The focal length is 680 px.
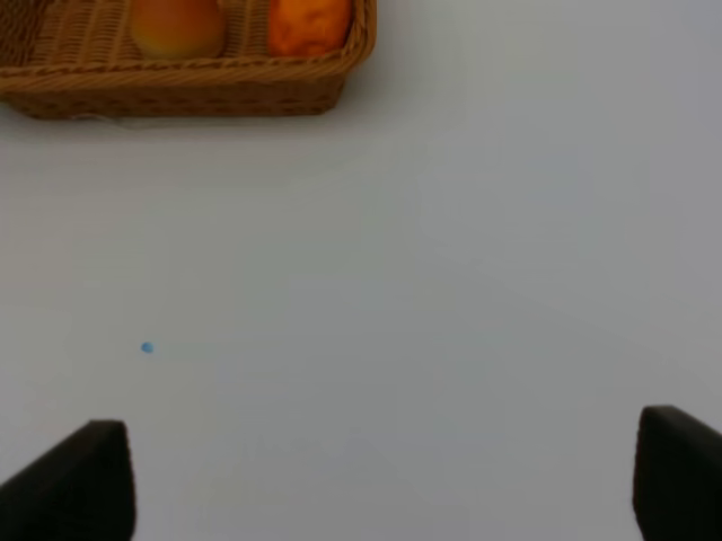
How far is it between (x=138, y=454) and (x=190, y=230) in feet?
0.486

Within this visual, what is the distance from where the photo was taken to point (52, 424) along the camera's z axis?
0.379 m

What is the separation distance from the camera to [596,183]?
0.456 m

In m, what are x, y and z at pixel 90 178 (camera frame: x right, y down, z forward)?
(-0.185, -0.067, 0.472)

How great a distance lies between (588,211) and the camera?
444mm

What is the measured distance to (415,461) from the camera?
1.186 feet

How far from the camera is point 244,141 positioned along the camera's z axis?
1.596 ft

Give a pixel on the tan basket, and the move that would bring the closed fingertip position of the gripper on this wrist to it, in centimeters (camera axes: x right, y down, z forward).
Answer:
(170,95), offset (-13.0, -15.1, 33.7)

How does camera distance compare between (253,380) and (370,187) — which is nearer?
(253,380)

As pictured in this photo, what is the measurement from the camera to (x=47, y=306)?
42.0 cm

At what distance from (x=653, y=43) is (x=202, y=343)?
404 mm

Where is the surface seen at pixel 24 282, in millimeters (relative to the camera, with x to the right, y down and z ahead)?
(-209, 4, 429)

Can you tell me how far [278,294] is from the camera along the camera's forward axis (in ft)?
1.373

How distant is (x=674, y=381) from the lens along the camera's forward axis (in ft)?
1.248

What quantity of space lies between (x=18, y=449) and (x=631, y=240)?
0.379 m

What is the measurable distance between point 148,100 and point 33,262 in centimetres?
13.1

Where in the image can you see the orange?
(307, 25)

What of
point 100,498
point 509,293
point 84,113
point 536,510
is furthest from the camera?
point 84,113

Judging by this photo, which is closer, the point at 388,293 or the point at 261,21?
the point at 388,293
